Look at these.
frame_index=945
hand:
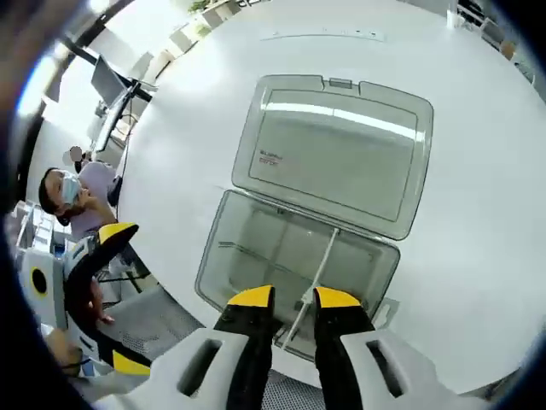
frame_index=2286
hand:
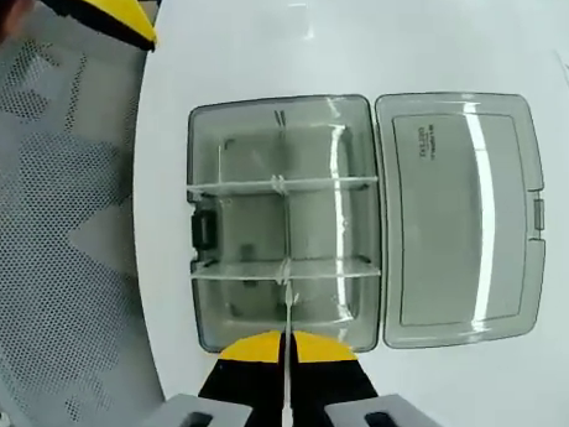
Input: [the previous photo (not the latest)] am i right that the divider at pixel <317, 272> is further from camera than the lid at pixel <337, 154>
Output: Yep
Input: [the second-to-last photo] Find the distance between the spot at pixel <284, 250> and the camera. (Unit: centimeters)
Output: Approx. 18.5 centimetres
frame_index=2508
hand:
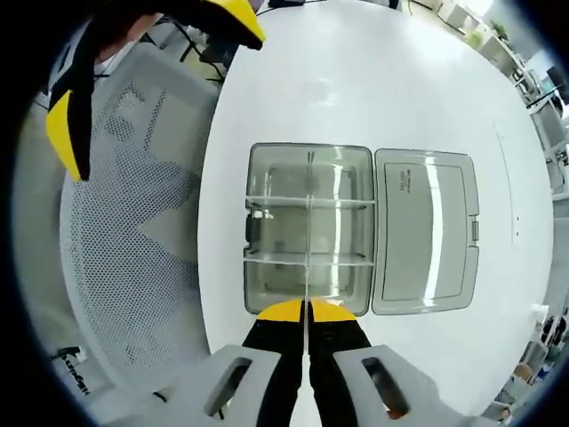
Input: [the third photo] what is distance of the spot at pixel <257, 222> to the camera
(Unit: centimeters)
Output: Approx. 18.2 centimetres
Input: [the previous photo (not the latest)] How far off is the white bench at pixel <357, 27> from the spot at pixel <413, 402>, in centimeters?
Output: Approx. 36.2 centimetres
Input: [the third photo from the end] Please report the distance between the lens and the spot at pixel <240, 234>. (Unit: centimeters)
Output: Approx. 20.5 centimetres
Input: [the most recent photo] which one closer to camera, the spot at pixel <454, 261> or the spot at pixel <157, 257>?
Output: The spot at pixel <454, 261>
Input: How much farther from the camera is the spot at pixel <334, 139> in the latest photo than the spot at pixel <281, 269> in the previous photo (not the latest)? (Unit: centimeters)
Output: 4.0 centimetres
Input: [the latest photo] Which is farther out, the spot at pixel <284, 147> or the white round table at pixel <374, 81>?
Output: The white round table at pixel <374, 81>
